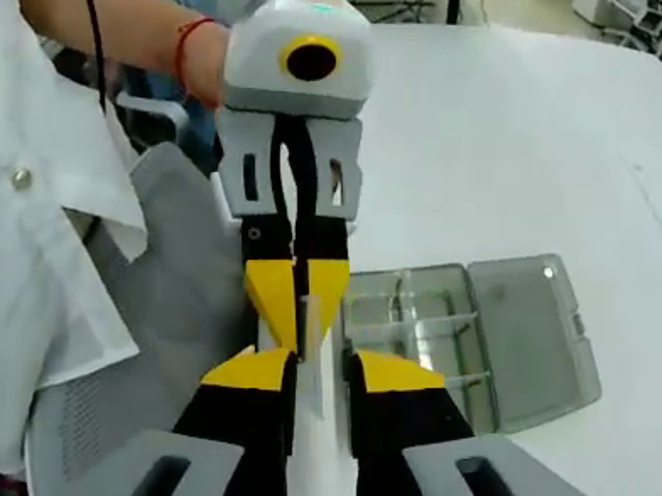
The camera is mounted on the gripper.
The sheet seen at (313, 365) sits 16 cm from the camera.
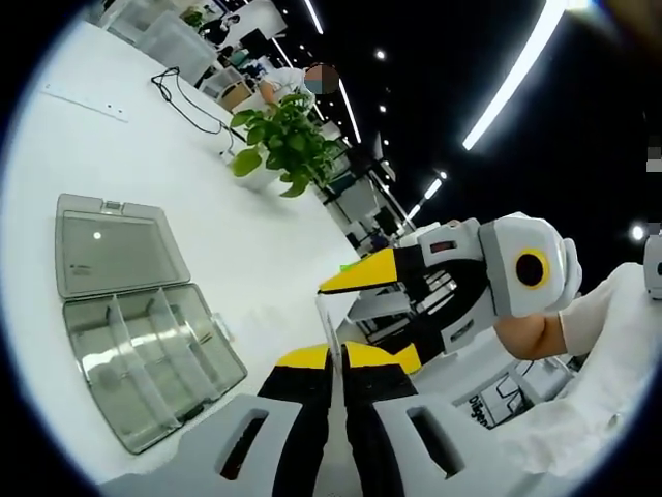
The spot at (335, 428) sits 21 cm from the camera.
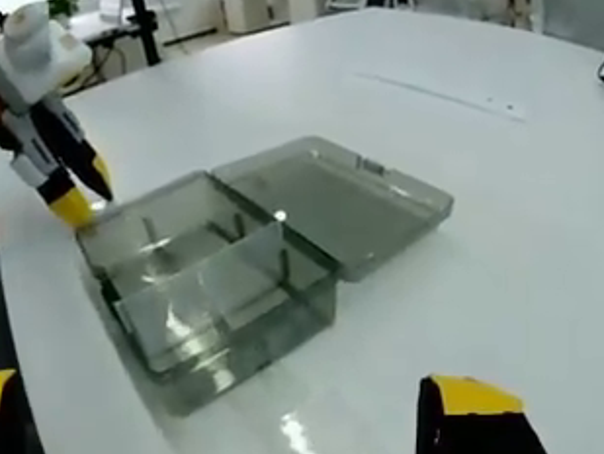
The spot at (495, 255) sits 29 cm from the camera.
